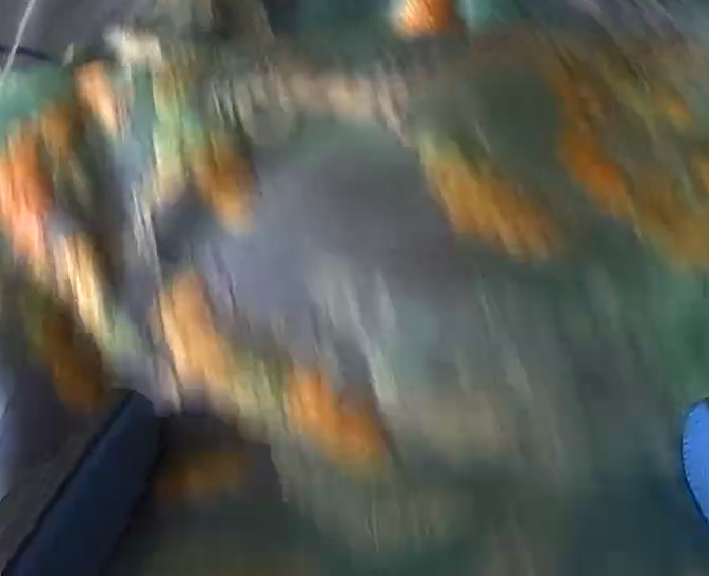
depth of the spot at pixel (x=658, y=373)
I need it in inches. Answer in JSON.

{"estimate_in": 4.3}

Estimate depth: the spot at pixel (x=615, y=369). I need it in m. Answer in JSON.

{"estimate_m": 0.109}

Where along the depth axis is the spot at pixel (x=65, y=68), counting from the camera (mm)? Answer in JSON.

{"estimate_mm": 147}

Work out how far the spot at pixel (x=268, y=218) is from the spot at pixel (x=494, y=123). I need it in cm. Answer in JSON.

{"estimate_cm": 5.1}

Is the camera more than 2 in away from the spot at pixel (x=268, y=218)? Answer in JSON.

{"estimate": true}

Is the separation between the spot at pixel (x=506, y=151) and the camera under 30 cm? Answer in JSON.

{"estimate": true}

